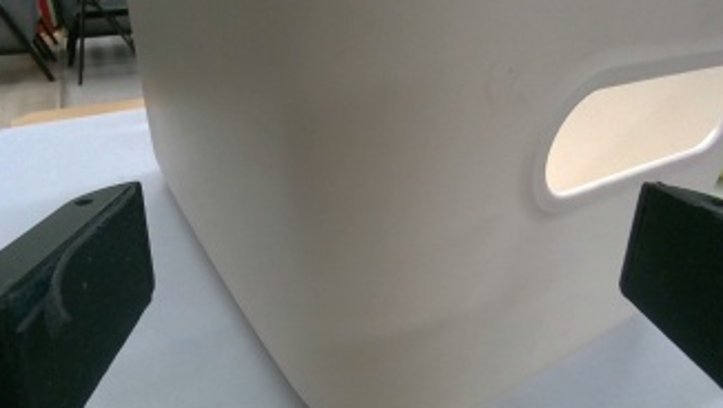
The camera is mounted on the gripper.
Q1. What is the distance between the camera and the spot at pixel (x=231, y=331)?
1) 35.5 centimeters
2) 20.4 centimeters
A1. 2)

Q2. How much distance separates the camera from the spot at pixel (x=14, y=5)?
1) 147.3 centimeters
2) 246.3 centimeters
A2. 2)

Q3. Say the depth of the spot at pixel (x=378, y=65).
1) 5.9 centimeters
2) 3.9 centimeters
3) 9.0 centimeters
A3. 3)

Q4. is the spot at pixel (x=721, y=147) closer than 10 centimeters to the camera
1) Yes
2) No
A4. 2)

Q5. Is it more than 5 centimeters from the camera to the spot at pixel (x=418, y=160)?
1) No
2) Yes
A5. 2)

